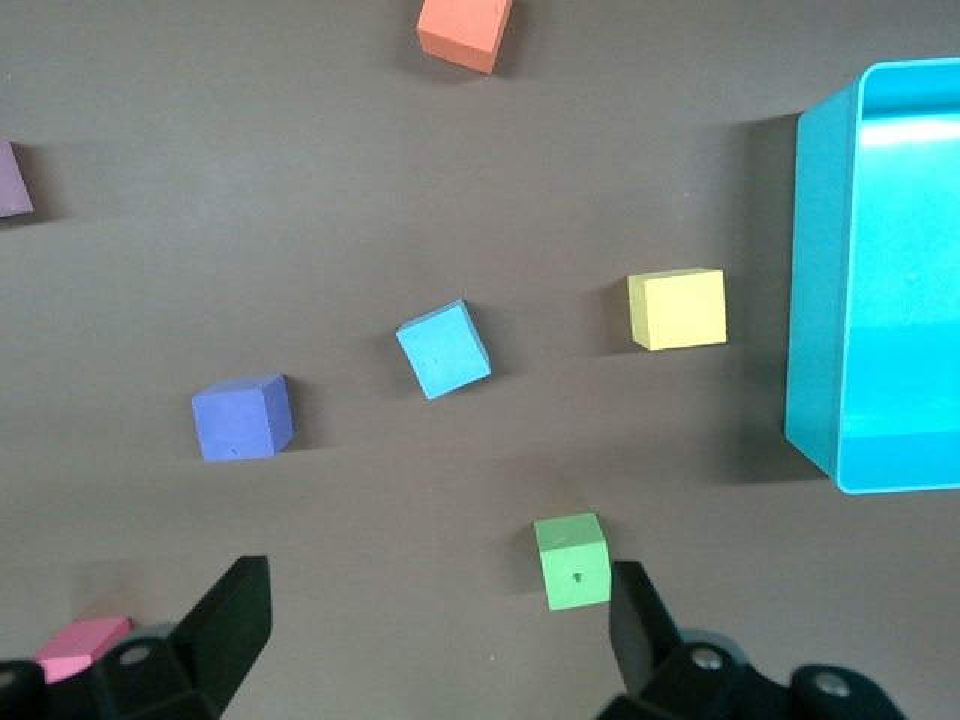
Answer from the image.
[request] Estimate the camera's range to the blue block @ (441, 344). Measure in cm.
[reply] 47.6 centimeters
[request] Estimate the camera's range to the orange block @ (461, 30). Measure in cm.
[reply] 43.3 centimeters
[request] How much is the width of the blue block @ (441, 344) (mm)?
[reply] 60 millimeters
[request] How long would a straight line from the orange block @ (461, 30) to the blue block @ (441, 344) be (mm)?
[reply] 239 millimeters
